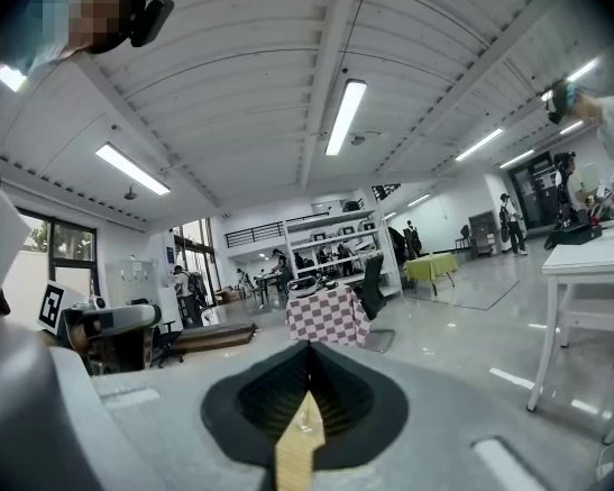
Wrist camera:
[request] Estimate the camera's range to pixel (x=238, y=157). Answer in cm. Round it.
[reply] Approx. 250 centimetres
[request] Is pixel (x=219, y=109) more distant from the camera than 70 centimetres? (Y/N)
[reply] Y
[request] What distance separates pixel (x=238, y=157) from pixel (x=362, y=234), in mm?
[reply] Approx. 2684 millimetres
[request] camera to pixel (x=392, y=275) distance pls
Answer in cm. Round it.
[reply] Approx. 342 centimetres
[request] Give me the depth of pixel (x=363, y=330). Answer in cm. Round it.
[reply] Approx. 144 centimetres
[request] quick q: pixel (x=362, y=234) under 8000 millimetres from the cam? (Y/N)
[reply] Y
